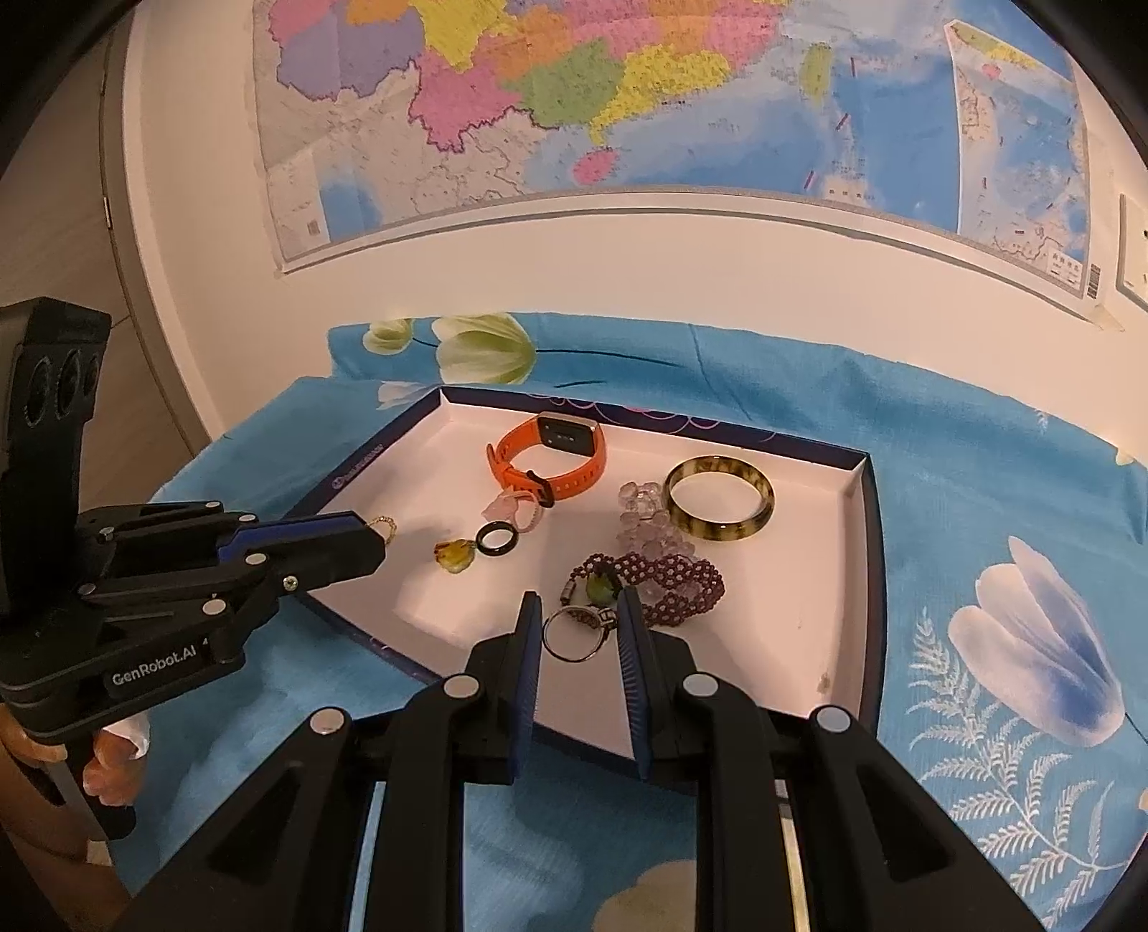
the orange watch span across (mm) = 67
